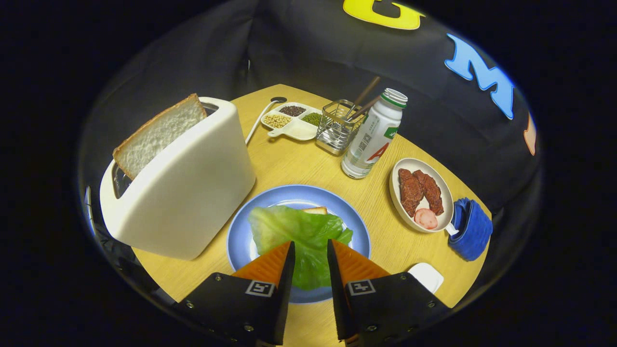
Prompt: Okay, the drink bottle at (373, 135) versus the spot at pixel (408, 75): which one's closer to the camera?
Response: The drink bottle at (373, 135)

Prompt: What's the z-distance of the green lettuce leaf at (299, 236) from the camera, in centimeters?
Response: 18 centimeters

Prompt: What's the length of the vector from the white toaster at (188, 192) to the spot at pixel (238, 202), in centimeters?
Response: 11 centimeters

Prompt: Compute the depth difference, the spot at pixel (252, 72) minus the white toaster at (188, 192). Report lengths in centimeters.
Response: 43 centimeters

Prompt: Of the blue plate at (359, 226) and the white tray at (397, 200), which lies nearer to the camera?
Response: The blue plate

